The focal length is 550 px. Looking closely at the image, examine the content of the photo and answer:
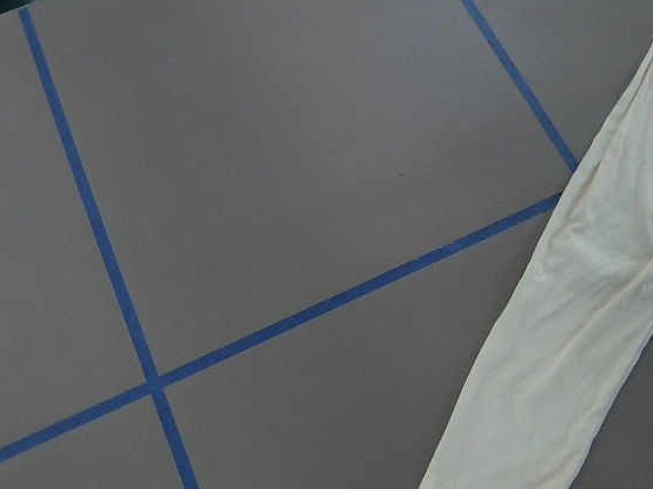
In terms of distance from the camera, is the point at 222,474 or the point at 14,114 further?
the point at 14,114

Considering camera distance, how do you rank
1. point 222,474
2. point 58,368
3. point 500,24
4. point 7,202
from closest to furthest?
point 222,474 < point 58,368 < point 7,202 < point 500,24

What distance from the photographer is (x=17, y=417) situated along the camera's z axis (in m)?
0.431

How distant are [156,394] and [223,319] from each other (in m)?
0.077

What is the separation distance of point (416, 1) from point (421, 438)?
410mm

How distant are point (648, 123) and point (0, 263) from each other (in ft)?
1.911

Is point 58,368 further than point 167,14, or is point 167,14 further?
point 167,14

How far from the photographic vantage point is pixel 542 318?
439 mm

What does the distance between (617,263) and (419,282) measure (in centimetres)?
16.7

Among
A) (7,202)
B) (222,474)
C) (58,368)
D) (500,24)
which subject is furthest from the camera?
(500,24)

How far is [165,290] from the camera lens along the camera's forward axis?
459mm

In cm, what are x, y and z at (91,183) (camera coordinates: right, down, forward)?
(-20.7, -5.4, 49.2)

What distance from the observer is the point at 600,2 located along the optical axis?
21.17 inches

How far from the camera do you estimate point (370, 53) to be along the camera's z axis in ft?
1.726

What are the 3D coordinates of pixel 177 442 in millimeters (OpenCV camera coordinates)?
(-114, 152, 421)

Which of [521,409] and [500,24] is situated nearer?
[521,409]

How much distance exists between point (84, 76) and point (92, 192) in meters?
0.121

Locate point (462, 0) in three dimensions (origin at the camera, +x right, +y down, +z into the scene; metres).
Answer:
(0.135, -0.241, 0.543)

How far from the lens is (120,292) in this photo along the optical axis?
0.460 metres

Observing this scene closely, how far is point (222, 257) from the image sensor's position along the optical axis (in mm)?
467

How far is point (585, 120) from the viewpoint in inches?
19.57

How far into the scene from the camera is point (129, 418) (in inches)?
16.84

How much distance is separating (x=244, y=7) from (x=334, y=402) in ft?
1.266
